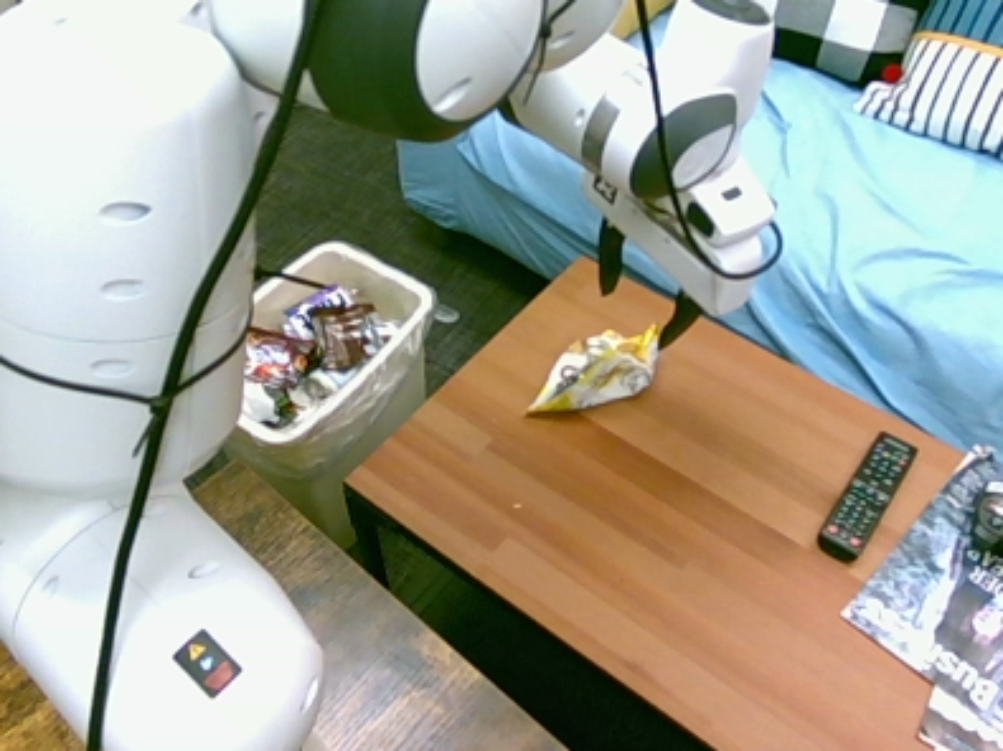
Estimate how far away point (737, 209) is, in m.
0.814
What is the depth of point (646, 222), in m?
0.900
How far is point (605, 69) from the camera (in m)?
0.725
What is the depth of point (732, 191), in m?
0.822
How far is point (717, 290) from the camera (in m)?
0.847
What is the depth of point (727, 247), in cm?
82.2
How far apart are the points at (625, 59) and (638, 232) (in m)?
0.218
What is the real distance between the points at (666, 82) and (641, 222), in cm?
21.2
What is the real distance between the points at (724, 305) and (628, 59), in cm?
23.8
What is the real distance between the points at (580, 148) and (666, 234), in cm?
17.5
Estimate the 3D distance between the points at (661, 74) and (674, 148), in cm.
5.5
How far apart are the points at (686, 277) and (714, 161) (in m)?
0.151
